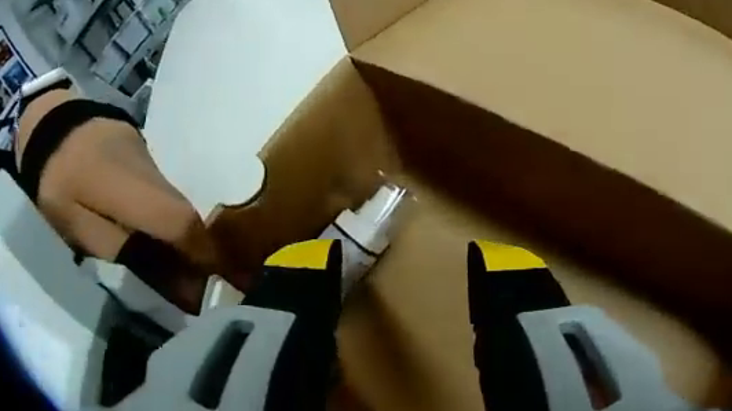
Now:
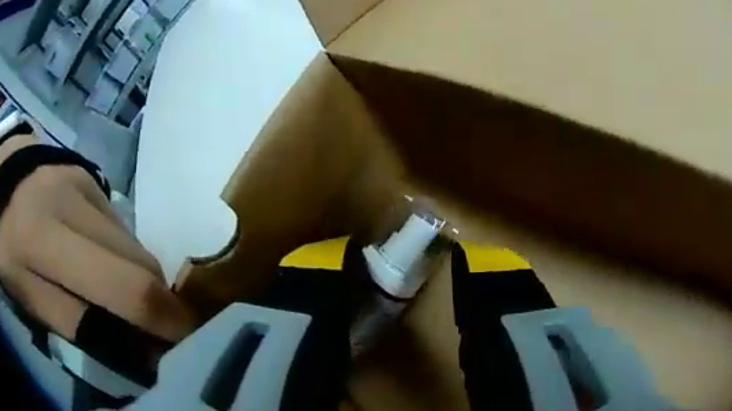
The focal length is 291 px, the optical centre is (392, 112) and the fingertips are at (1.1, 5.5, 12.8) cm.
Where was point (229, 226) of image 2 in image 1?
[256, 180]
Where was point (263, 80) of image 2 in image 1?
[276, 72]
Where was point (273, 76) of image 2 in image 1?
[287, 68]
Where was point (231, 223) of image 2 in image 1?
[259, 178]
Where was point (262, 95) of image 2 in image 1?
[276, 84]
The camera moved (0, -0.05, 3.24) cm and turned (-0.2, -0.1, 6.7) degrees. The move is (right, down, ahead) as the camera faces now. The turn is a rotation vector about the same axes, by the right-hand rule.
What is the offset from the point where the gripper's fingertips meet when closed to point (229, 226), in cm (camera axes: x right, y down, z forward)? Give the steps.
Match in image 1: (256, 180)
Lens distortion: too large to triangulate
Estimated depth ≈ 19.9 cm
Right of the camera ≈ -13.5 cm
Down from the camera ≈ 9.4 cm
Offset = (right, down, depth) - fingertips = (-13.5, 9.4, 19.9) - (1.1, 5.5, 12.8) = (-14.6, 3.9, 7.1) cm
Would the fingertips close on that exact spot? no
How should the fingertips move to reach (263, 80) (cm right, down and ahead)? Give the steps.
Match in image 1: (276, 72)
Lens distortion: too large to triangulate
Estimated depth ≈ 29.4 cm
Right of the camera ≈ -14.1 cm
Down from the camera ≈ -3.5 cm
Offset = (right, down, depth) - fingertips = (-14.1, -3.5, 29.4) - (1.1, 5.5, 12.8) = (-15.2, -9.0, 16.6) cm
Would the fingertips close on that exact spot? no
